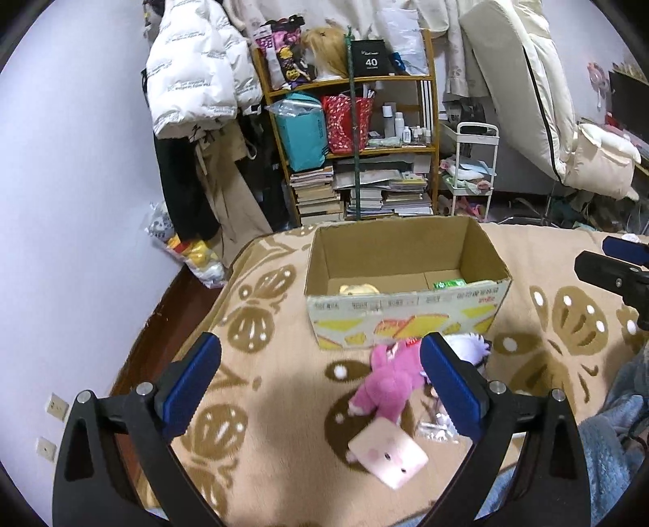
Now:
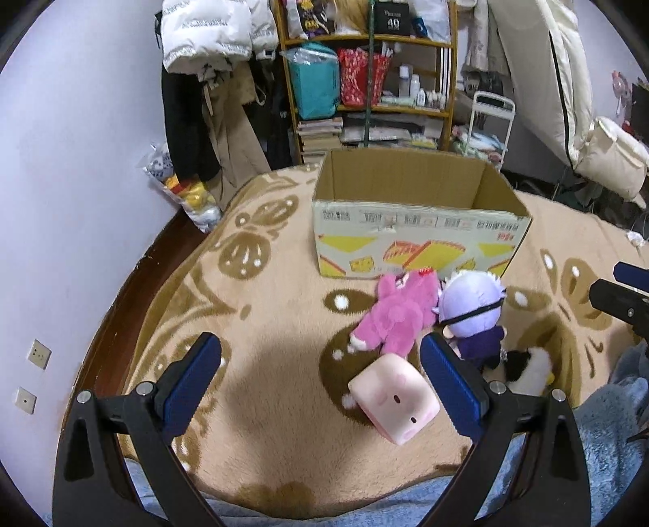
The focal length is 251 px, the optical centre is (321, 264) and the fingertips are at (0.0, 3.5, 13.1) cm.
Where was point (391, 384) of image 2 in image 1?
[384, 443]
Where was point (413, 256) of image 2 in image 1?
[401, 329]
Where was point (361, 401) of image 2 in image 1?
[360, 457]
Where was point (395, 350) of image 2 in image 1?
[387, 413]
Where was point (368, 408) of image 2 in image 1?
[366, 463]
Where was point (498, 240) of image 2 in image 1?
[480, 303]
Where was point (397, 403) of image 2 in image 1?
[388, 460]
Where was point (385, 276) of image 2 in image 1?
[378, 346]
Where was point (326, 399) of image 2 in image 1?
[332, 455]
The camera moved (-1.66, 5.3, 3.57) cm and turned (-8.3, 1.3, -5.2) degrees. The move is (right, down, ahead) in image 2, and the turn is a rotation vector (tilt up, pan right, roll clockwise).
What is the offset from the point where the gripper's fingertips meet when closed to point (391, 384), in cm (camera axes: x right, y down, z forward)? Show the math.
Match in image 1: (384, 443)
Lens distortion: noticeable, but triangulation still works here
With the camera's turn undone = (384, 443) rotated by (8.3, -1.3, 5.2) degrees = (359, 396)
Parallax in x = 359 - 391 = -32 px
Pixels from centre = 359 - 321 = 38 px
Depth = (focal length × move right - pixels from centre × move ahead) / parallax = (251 × (-1.66) - 38 × 3.57) / (-32) = (-416.66 - 135.66) / (-32) = -552.32 / (-32) = 17.3 cm
Right of the camera ≈ 5.5 cm
Down from the camera ≈ 9.3 cm
From the fingertips = (right, down, depth) - fingertips = (5.5, 9.3, 17.3) - (0.0, 3.5, 13.1) = (5.5, 5.8, 4.2) cm
Would closing now pinch that exact spot? no
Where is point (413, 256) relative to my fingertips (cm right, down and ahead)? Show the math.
Match in image 1: (401, 329)
Lens distortion: too large to triangulate
Depth by eye ≈ 26.4 cm
Right of the camera ≈ 10.3 cm
Down from the camera ≈ -0.8 cm
From the fingertips = (right, down, depth) - fingertips = (10.3, -0.8, 26.4) - (0.0, 3.5, 13.1) = (10.3, -4.3, 13.3) cm
Would closing now pinch that exact spot? no
